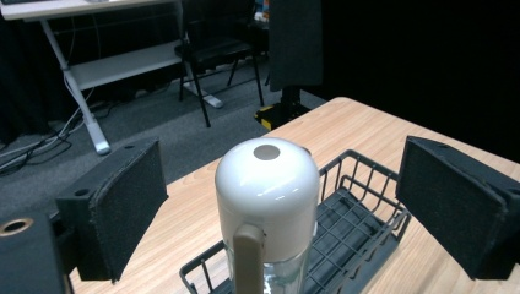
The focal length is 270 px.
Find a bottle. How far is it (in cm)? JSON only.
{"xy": [266, 175], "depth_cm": 13.1}
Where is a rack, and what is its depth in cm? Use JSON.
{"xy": [363, 218], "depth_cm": 32.7}
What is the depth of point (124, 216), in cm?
7.2
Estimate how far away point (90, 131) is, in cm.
162.4
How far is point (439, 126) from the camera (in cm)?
92.9
